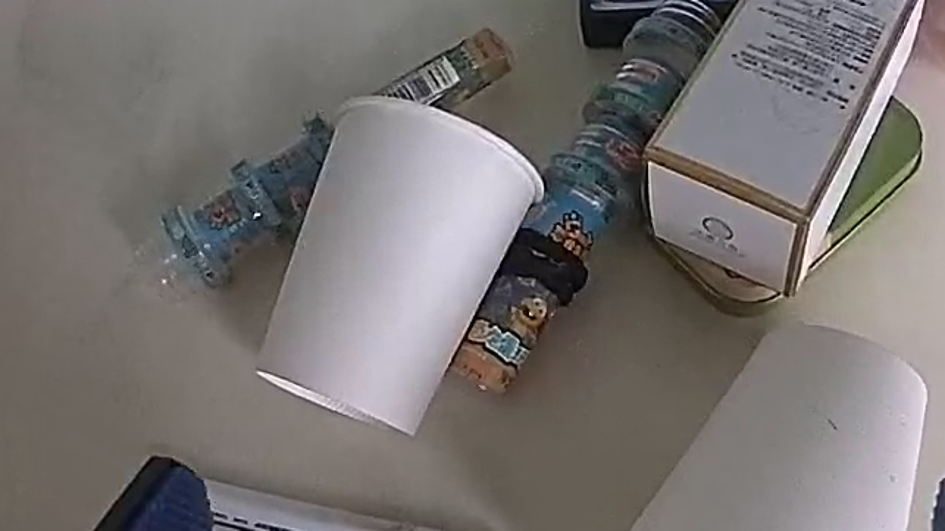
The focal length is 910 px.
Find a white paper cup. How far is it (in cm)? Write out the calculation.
Pixel: (418, 206)
Endpoints: (349, 415), (453, 115)
Span in pixels = √((453 - 349)² + (415 - 115)²) = 318 px
Actual span ≈ 8.9 cm
Depth = focal length · actual span / span in pixels = 910 · 8.9 / 318 = 25.5 cm
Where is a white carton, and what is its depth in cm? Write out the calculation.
Pixel: (753, 159)
Endpoints: (704, 59), (872, 133)
Span in pixels = √((872 - 704)² + (133 - 59)²) = 184 px
Actual span ≈ 5.1 cm
Depth = focal length · actual span / span in pixels = 910 · 5.1 / 184 = 25.2 cm
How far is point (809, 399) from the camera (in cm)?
21.6
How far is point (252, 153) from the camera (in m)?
0.34
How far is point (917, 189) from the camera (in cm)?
30.2
